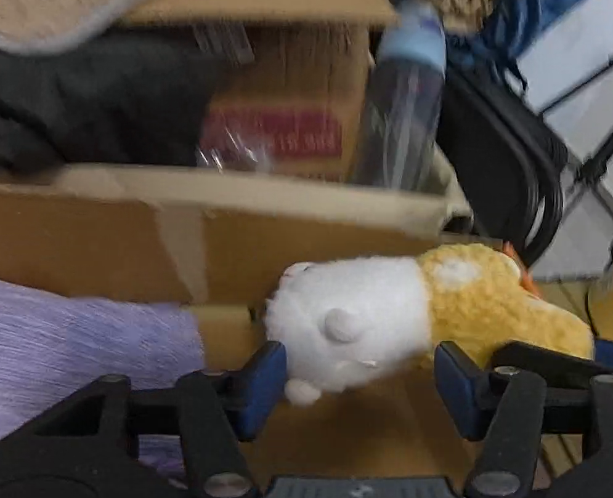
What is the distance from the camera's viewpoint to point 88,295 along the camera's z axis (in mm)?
207

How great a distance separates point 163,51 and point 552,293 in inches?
14.29

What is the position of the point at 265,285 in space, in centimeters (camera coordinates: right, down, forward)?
(-2.1, 1.8, 23.4)

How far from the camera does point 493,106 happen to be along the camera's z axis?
1.318ft

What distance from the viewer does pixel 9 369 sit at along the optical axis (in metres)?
0.142

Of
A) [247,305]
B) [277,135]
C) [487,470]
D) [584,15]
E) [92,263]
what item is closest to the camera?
[487,470]

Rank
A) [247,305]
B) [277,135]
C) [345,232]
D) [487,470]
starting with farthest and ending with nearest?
[277,135] → [247,305] → [345,232] → [487,470]

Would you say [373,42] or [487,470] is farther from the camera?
[373,42]

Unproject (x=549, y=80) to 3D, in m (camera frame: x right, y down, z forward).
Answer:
(0.570, -0.405, 0.935)

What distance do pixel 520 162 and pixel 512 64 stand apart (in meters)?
0.389

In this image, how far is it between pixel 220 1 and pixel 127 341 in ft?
0.725

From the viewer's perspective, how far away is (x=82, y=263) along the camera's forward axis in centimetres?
19.3

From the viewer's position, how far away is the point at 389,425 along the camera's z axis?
0.726ft

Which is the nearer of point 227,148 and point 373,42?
point 227,148

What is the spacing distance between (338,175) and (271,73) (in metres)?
0.108

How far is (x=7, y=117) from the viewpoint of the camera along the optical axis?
20.2 cm

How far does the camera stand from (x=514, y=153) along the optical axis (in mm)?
338

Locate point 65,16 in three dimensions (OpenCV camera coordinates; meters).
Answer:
(-0.153, -0.139, 0.228)

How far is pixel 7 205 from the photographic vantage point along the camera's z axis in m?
0.163

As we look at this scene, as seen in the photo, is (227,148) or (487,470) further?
(227,148)

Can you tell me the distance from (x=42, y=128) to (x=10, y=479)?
201 mm

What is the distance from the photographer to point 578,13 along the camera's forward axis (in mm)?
804

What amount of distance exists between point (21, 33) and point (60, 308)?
0.558ft
